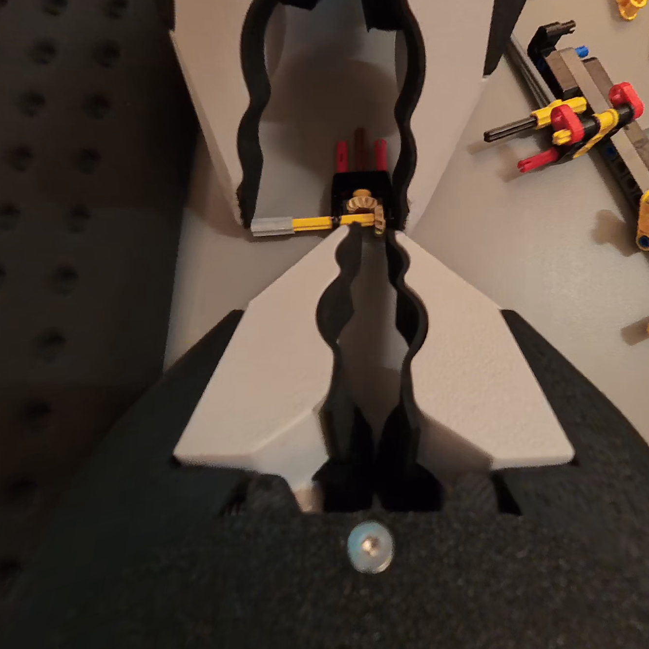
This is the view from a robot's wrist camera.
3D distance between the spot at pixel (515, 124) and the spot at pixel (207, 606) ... 17.1 centimeters
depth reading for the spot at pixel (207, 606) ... 5.2 centimeters
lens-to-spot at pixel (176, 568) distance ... 5.5 centimeters
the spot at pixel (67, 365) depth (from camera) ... 14.2 centimeters
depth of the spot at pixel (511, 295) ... 14.8 centimeters
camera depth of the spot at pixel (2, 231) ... 14.8 centimeters
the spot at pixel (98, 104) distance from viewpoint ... 14.9 centimeters
